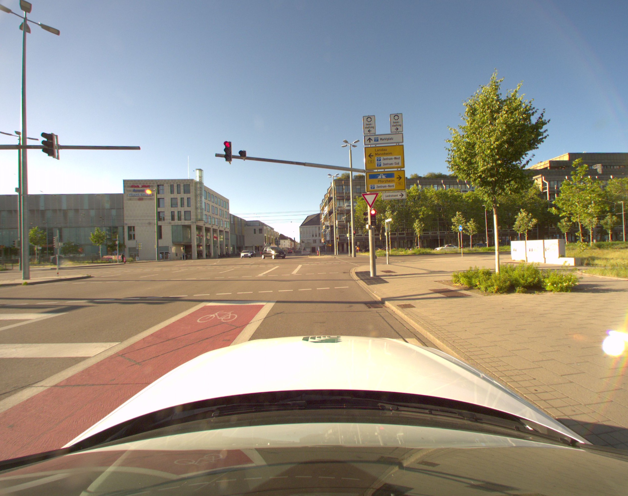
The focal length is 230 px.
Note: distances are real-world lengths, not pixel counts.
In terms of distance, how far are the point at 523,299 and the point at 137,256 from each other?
75286mm

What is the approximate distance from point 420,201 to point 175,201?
207ft

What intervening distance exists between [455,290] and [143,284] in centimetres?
1259

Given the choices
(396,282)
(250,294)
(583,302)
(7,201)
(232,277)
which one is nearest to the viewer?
(583,302)

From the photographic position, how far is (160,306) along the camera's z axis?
20.7 ft

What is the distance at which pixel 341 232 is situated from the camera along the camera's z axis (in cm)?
7281

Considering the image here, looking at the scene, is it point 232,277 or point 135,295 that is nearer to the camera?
point 135,295

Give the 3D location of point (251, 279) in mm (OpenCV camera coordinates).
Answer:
(-3267, 1605, 11480)

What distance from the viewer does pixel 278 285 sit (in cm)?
942

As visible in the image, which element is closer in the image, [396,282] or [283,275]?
[396,282]

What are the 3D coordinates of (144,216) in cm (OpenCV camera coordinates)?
(-4505, -768, 6087)

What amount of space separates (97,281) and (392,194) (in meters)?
15.7

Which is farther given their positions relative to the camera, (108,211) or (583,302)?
(108,211)

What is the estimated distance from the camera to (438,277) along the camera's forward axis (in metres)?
9.90

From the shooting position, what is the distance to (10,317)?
5.44 meters

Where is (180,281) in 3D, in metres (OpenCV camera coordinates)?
(-6.79, 1.67, 11.54)

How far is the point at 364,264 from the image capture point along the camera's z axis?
19273mm

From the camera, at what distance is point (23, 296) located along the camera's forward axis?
811 cm

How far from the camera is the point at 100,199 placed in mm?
60408

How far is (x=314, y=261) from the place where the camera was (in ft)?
80.6

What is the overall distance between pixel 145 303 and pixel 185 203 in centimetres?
6420

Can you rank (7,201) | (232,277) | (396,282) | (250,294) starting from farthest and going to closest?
(7,201) > (232,277) > (396,282) > (250,294)

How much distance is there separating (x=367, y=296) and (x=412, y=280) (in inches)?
122
